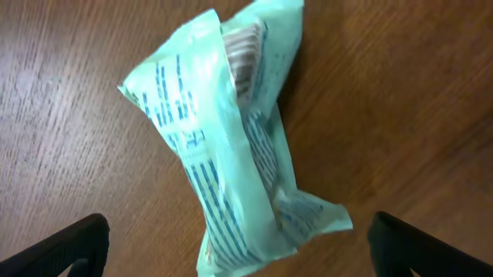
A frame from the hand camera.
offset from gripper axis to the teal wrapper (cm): 0.6 left / 3.7 up
